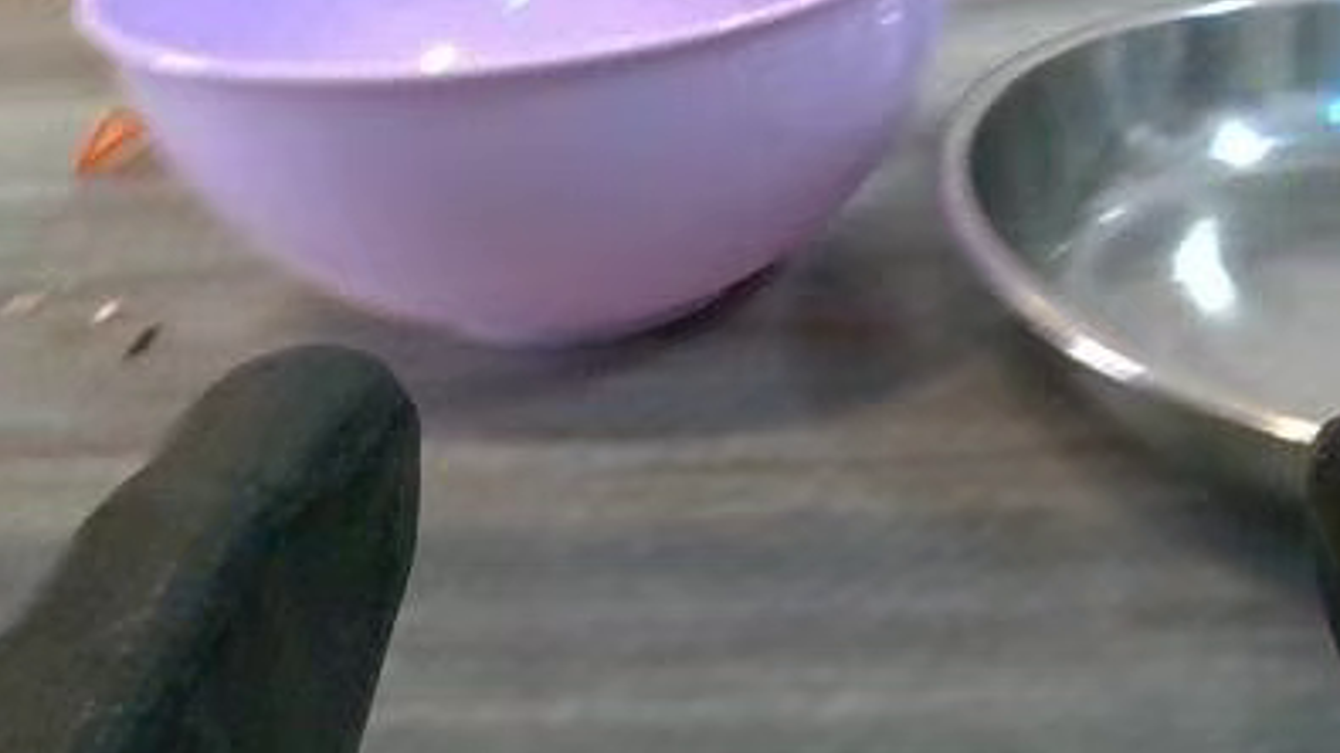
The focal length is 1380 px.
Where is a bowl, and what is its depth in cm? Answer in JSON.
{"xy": [530, 66], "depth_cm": 16.9}
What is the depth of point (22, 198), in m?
0.315
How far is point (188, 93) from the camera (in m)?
0.182
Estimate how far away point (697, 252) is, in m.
0.206
